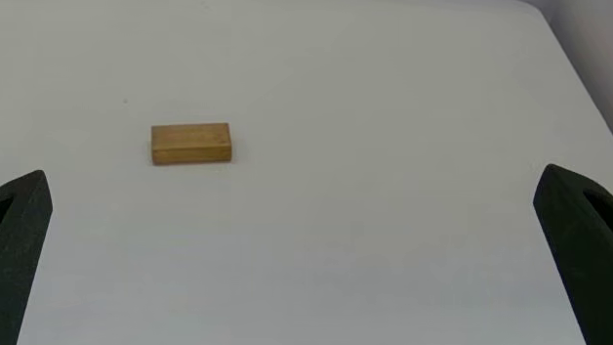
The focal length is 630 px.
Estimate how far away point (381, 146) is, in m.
0.472
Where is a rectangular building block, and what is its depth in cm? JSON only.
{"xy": [191, 145], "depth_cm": 44.9}
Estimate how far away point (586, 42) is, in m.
0.597
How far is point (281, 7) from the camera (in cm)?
63.1
